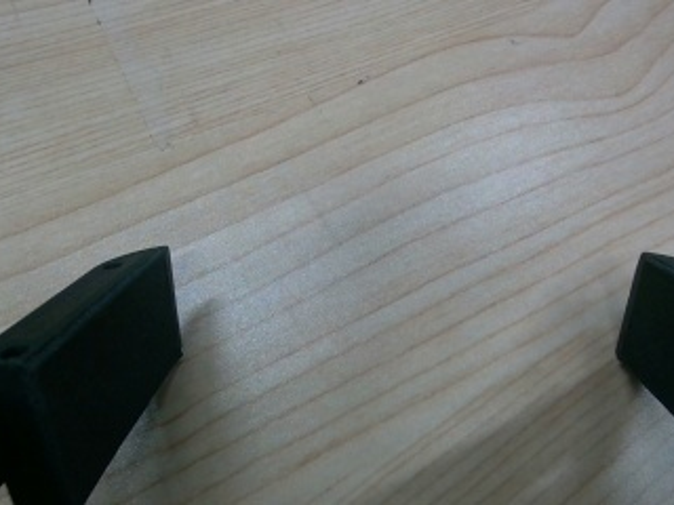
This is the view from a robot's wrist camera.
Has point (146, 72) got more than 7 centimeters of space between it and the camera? Yes
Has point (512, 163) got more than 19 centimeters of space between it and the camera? No
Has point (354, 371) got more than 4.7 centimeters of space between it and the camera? Yes
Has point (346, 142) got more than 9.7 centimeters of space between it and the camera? Yes
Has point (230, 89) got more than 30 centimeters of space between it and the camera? No
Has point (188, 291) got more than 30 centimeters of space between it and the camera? No
